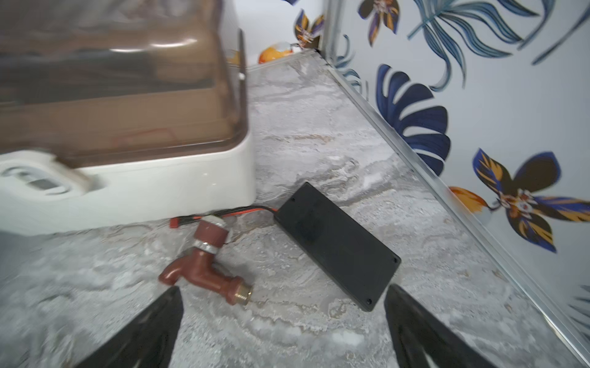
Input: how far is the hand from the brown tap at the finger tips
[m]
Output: 0.176 metres.
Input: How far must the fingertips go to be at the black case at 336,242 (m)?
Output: 0.167 metres.
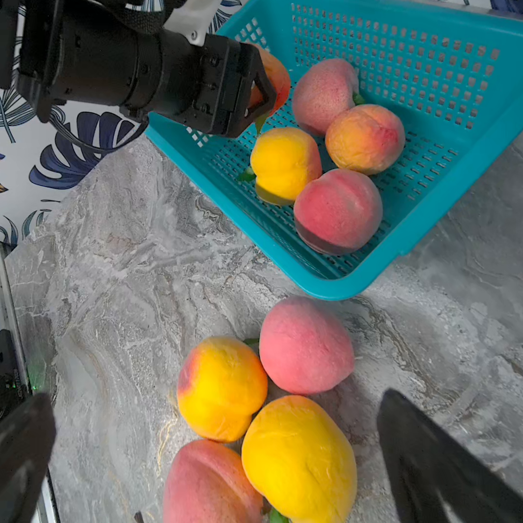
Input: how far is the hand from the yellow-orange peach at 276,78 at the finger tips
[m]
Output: 0.297 metres.
